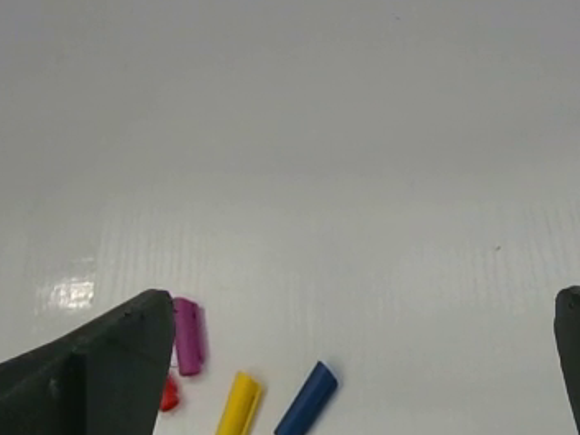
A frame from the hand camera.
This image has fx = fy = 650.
Q: Nudging the pink cap at column 189, row 322 sideways with fingers on its left side in the camera's view: toward the gripper or away from the gripper?
(A) away from the gripper
(B) toward the gripper
A: B
Q: Counting pixel rows from the top of the image, which of the pink cap at column 189, row 322 or the yellow cap at column 245, row 393 has the lower row index?
(A) the yellow cap
(B) the pink cap
A: B
Q: Pushing the pink cap at column 189, row 322 rightward: does that bring it nearer the image centre?
(A) no
(B) yes
A: B
